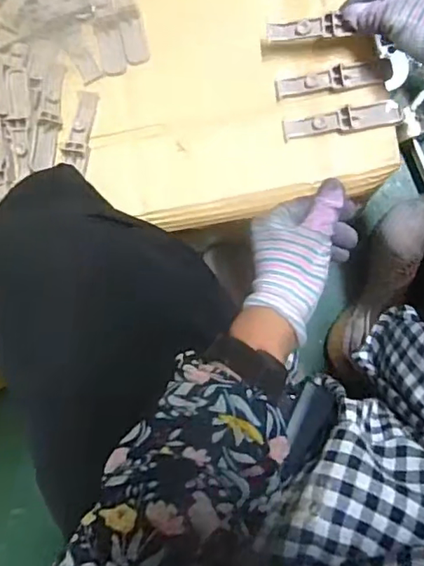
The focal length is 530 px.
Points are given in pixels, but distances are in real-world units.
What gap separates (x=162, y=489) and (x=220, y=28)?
364mm

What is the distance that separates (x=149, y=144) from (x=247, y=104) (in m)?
0.093

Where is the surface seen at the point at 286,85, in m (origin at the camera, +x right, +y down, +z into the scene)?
(0.064, -0.171, 0.426)

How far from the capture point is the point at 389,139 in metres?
0.417

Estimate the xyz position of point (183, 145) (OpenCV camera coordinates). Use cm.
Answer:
(-2.4, -12.2, 45.1)

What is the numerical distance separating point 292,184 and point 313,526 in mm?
248

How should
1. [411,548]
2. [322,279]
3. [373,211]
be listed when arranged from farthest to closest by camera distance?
1. [373,211]
2. [322,279]
3. [411,548]

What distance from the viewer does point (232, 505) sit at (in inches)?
13.66

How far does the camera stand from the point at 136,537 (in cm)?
32.0

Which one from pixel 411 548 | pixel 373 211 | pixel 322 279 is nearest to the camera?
pixel 411 548

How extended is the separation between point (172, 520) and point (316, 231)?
21.0 cm

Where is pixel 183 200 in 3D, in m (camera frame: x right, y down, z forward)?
(-0.023, -0.073, 0.453)

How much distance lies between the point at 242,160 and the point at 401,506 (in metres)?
0.277

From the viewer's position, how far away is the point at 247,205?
1.455ft

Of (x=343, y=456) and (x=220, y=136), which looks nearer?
(x=343, y=456)

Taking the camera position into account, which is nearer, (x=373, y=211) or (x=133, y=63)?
(x=133, y=63)

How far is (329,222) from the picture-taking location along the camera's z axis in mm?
411

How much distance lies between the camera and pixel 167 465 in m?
0.345

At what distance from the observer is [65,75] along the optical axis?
0.461 m

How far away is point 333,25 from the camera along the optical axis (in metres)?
0.390

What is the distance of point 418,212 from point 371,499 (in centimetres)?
41.6

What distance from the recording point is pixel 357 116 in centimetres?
41.4

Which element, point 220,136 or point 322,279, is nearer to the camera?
point 322,279
